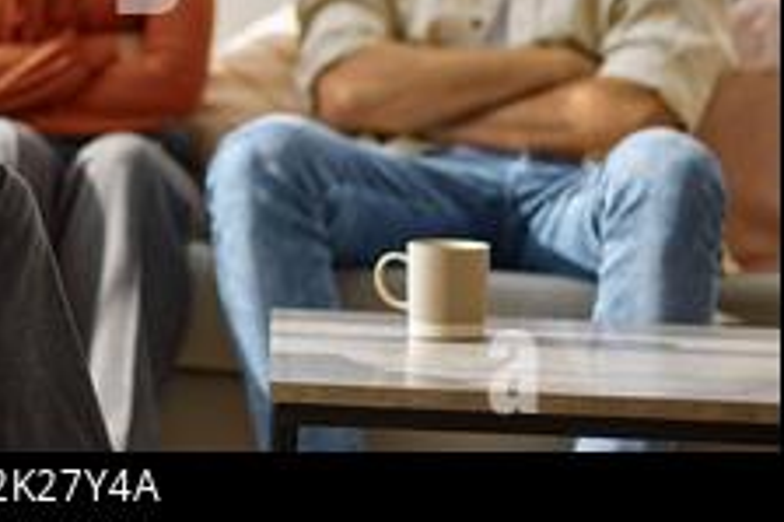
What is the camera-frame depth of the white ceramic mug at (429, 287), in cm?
460.8
